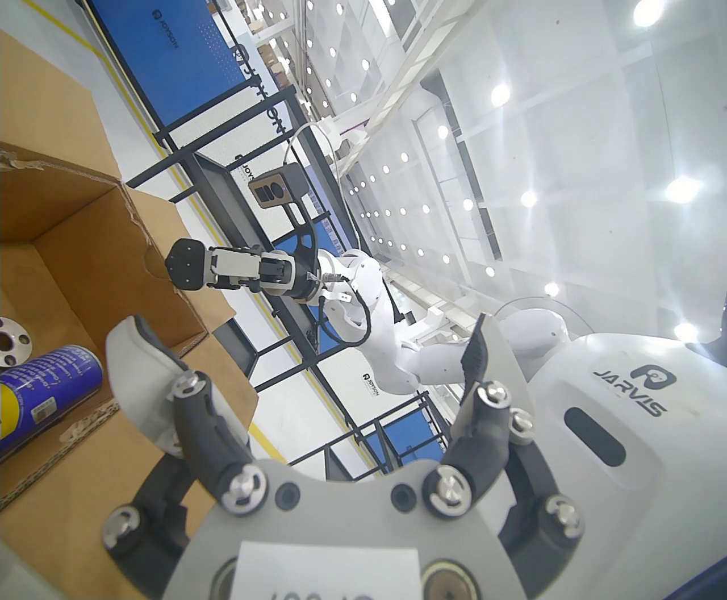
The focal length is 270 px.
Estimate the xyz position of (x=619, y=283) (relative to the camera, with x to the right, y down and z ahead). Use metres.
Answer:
(3.881, -0.312, 3.657)

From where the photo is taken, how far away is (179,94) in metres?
2.403

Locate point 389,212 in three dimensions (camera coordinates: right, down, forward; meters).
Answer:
(1.000, -2.208, 6.456)

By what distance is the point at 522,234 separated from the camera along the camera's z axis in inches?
183.59

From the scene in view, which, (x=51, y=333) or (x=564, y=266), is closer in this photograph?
(x=51, y=333)

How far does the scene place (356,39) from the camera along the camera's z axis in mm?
4296

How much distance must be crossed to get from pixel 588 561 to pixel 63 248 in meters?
0.675

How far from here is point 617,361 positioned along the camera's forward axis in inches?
10.61

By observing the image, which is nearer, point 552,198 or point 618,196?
point 618,196

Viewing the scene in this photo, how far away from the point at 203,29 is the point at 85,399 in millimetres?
3379

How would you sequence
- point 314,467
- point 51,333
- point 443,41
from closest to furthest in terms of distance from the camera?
point 51,333 < point 314,467 < point 443,41

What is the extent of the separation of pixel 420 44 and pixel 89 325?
513.1 centimetres

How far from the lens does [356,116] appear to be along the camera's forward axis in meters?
4.953

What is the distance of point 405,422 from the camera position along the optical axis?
3.564 metres

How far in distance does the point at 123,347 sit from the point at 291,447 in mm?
2375

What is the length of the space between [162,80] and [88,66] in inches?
24.27

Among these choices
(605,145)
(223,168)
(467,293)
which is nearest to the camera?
(223,168)

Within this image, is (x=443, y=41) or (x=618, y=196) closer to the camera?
(x=618, y=196)

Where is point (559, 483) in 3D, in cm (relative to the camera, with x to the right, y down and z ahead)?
(20.7, 17.4, 24.9)

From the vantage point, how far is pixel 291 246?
300.3cm

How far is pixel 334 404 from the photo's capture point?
11.840ft

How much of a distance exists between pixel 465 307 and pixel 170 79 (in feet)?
19.170

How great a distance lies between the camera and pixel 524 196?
4275 millimetres
